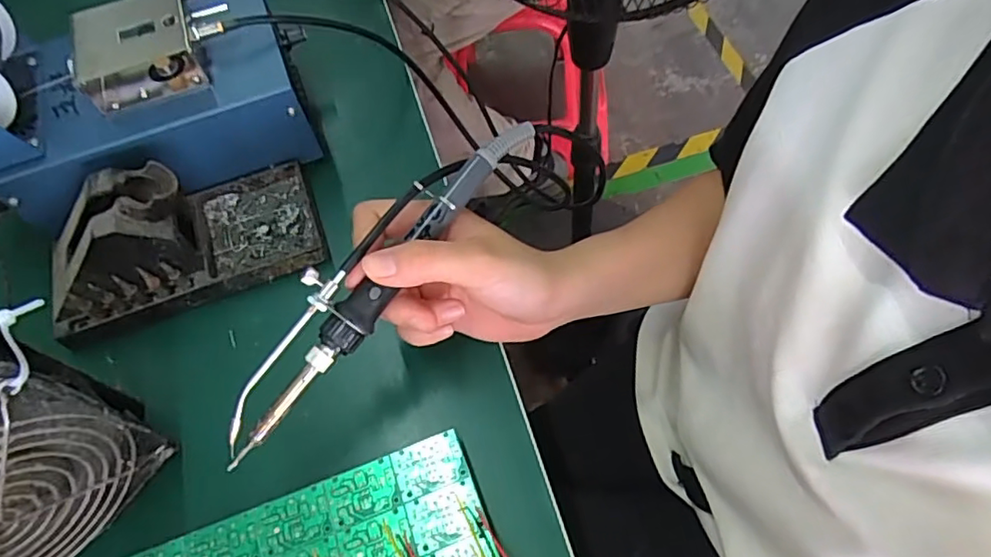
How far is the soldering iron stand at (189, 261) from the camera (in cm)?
35.2
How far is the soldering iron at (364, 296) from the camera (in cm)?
28.1
